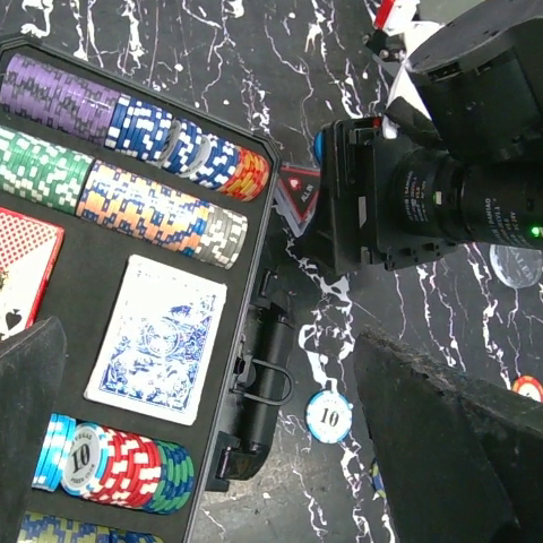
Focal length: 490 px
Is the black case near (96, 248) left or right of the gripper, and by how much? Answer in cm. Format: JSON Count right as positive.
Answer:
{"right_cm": -6.9}
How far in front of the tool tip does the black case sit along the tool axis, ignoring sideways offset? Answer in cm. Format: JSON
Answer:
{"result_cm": 12.4}
